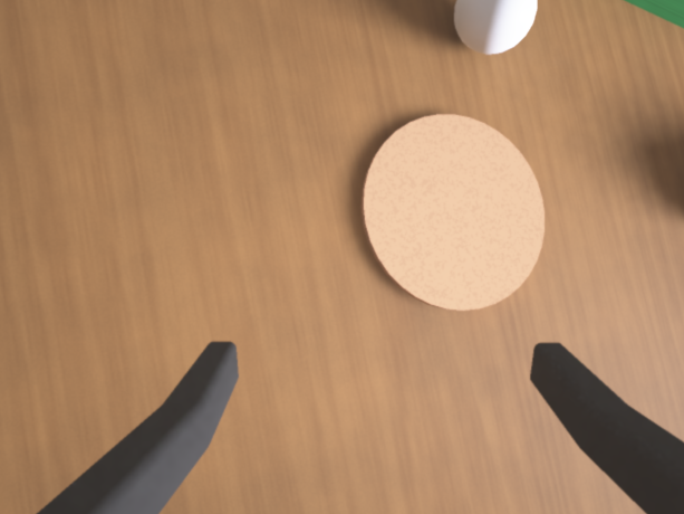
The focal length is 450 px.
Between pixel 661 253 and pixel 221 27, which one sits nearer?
pixel 221 27

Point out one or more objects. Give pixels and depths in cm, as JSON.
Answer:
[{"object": "ball", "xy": [493, 17], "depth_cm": 21.3}, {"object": "coaster", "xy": [453, 212], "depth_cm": 22.6}]

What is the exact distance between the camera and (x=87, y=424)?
7.02 inches

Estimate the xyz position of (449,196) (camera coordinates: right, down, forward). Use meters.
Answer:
(0.054, -0.031, 0.226)

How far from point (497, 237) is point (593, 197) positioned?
0.233 ft

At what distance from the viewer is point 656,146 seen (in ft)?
0.89

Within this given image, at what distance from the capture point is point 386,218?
21.6 centimetres

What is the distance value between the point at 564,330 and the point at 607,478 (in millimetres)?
79

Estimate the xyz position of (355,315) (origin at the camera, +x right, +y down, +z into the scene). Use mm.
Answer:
(6, 28, 211)

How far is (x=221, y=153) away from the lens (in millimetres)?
205

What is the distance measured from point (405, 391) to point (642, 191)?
0.19m

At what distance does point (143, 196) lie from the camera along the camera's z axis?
0.638 ft

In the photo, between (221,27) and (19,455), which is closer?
(19,455)

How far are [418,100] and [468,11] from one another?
0.151 feet

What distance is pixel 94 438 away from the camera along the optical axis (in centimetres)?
17.8

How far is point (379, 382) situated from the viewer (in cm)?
20.9

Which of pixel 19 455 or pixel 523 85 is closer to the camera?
pixel 19 455

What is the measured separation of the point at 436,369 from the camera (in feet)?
0.71
